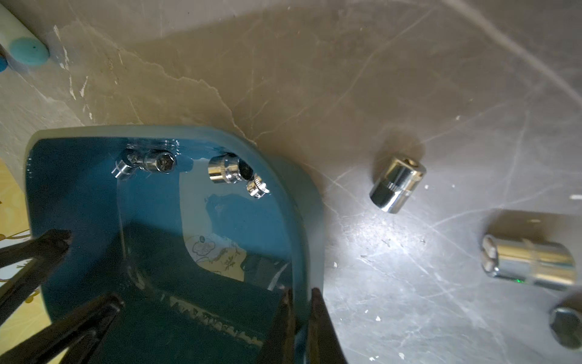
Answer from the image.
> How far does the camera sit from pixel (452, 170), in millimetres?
Approximately 104 mm.
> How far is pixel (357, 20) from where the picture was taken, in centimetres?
Approximately 9.7 cm.
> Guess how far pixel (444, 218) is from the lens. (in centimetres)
Approximately 11.4 cm.
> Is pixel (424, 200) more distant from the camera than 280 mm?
No.
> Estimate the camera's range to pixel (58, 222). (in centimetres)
Approximately 15.6 cm.
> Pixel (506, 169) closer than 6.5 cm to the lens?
No.
